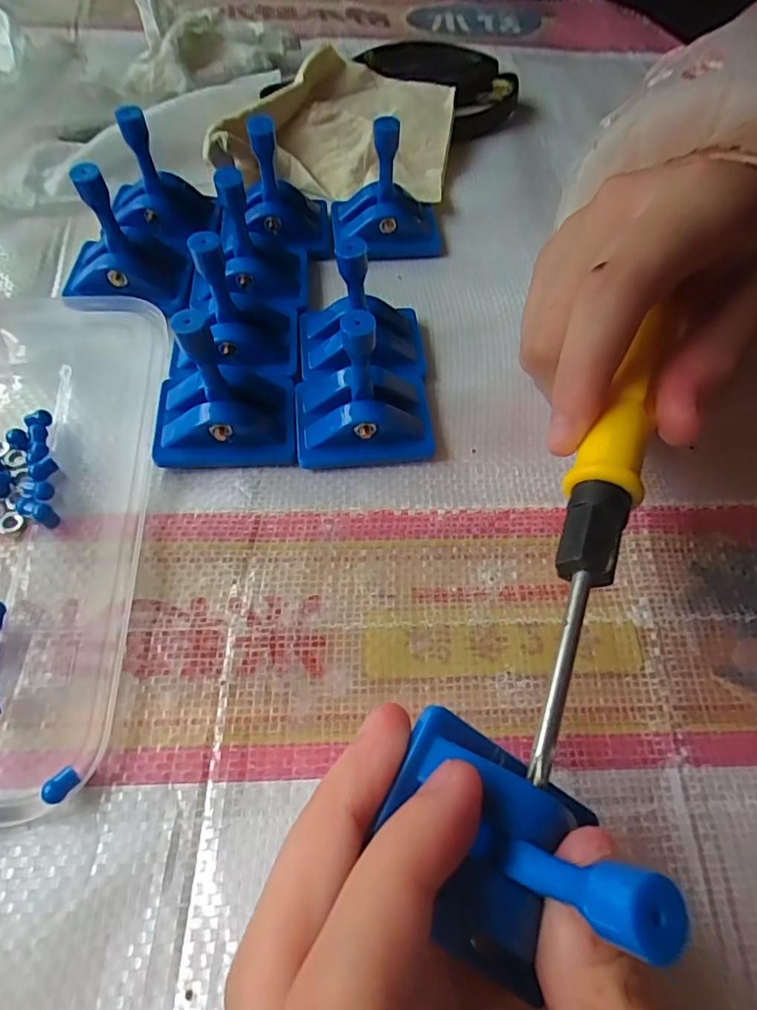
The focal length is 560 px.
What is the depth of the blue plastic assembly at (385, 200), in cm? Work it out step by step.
Edge pixels: (386, 116), (386, 260)
Actual span ≈ 5.8 cm
Span in pixels = 260 - 116 = 144 px
Depth = focal length * actual span / span in pixels = 560 * 5.8 / 144 = 22.6 cm
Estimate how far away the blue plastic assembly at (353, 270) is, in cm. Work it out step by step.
Edge pixels: (349, 238), (348, 365)
Actual span ≈ 4.2 cm
Span in pixels = sqrt((349 - 348)^2 + (365 - 238)^2) = 127 px
Depth = focal length * actual span / span in pixels = 560 * 4.2 / 127 = 18.5 cm
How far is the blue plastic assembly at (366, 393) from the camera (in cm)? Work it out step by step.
Edge pixels: (365, 310), (365, 467)
Actual span ≈ 4.8 cm
Span in pixels = 467 - 310 = 157 px
Depth = focal length * actual span / span in pixels = 560 * 4.8 / 157 = 17.1 cm
